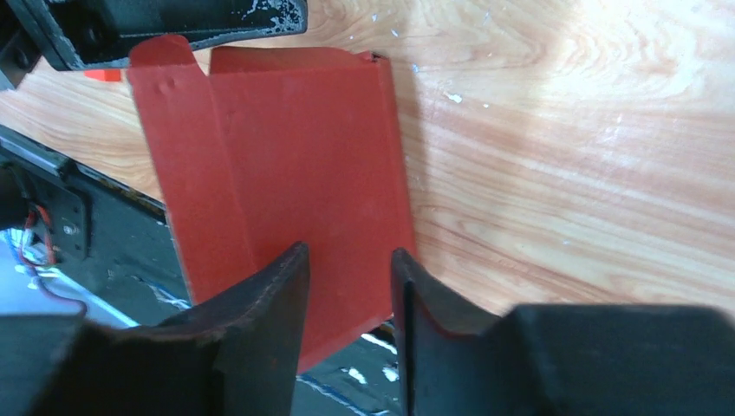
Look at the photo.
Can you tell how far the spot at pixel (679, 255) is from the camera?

about 16.6 cm

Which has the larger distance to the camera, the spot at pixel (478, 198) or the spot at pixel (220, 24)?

the spot at pixel (478, 198)

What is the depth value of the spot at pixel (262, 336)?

about 8.2 cm

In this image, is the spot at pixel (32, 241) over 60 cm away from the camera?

no

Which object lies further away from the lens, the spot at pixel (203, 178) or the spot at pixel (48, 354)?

the spot at pixel (203, 178)

